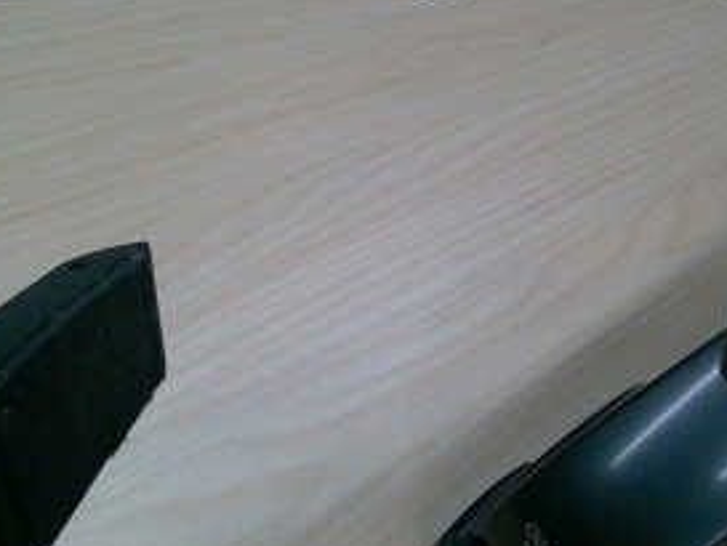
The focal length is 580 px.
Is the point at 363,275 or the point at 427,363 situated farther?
the point at 363,275

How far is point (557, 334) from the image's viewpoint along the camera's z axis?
0.814ft

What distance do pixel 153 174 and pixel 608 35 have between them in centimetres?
33.1

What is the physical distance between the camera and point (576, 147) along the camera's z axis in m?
0.326

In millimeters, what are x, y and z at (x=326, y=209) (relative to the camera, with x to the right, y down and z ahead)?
(-17, -31, 281)

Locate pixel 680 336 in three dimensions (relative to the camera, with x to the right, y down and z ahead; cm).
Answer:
(14.4, 2.9, 25.2)

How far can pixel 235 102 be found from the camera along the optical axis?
32.2cm

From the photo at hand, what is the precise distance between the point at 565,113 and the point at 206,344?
251 millimetres

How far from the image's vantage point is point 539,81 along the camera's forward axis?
14.30 inches

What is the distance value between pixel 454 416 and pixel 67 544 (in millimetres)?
135

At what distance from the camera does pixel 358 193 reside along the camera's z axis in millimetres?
288

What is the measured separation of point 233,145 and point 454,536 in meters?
0.213

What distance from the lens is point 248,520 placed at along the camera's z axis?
7.65 inches

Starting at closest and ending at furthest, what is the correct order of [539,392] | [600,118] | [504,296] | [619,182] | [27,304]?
[27,304], [539,392], [504,296], [619,182], [600,118]

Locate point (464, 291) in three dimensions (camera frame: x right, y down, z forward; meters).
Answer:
(0.046, 0.008, 0.258)

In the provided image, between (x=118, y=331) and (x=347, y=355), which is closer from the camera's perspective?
(x=118, y=331)

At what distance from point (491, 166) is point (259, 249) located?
0.439ft

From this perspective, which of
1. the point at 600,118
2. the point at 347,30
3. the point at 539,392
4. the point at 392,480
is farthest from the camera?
the point at 347,30

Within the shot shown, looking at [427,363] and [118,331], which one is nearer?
[118,331]

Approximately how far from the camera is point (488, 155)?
1.033 feet

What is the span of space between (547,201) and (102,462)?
0.262 m

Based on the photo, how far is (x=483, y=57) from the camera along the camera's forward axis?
1.227ft

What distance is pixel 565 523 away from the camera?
153 mm
